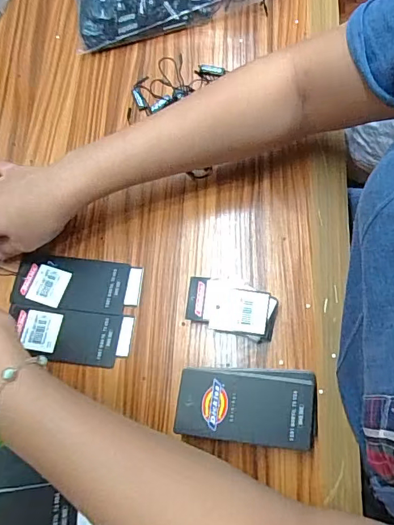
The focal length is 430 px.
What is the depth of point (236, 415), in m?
0.34
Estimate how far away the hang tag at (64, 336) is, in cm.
39.4
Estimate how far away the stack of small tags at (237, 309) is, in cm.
38.6
